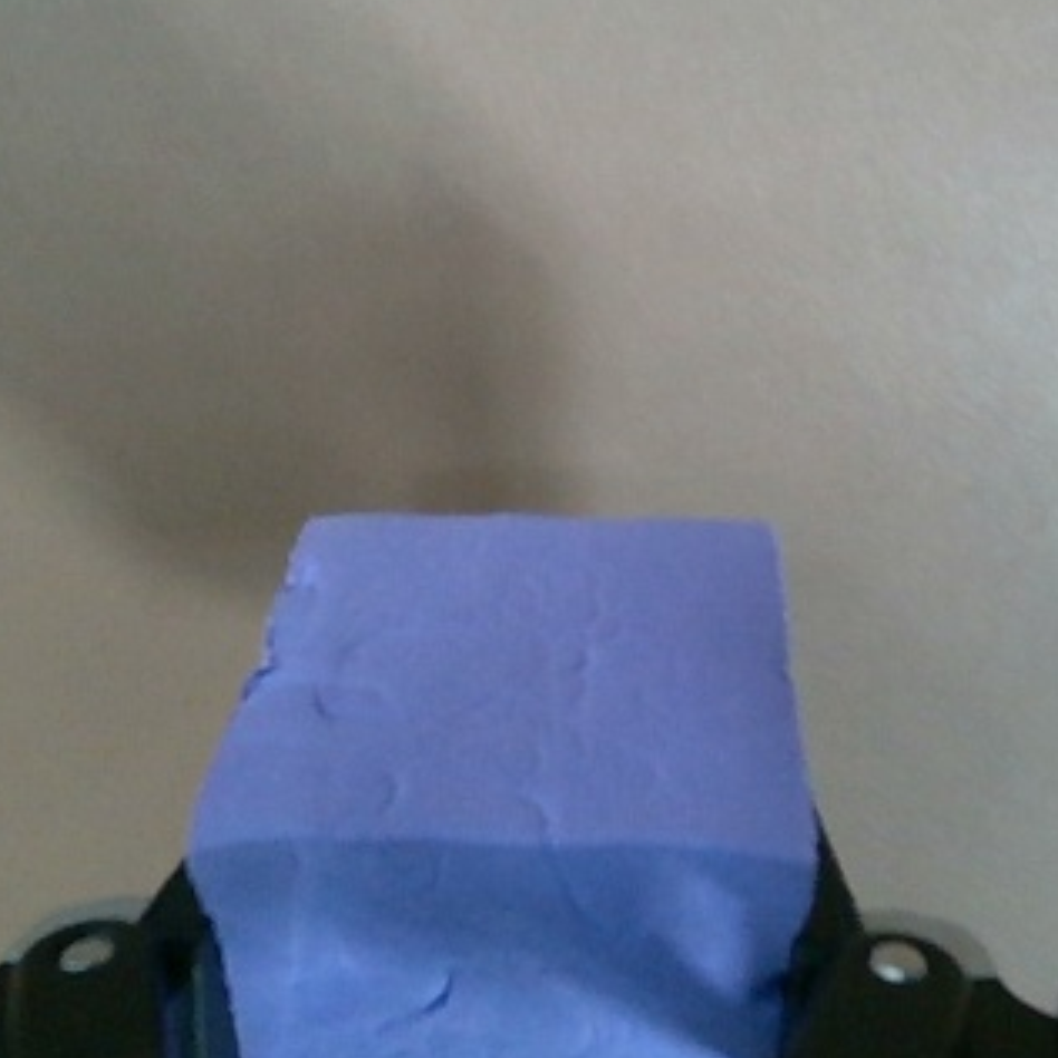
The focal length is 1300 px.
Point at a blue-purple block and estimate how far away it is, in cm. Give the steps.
Location: (503, 858)
Endpoints: (192, 847), (811, 847)
Span in pixels = 811 - 192 = 619 px
Real span ≈ 5.6 cm
Distance = focal length × real span / span in pixels = 1300 × 5.6 / 619 = 11.8 cm
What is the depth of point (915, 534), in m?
0.234
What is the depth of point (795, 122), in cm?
20.9
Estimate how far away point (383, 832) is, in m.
0.117
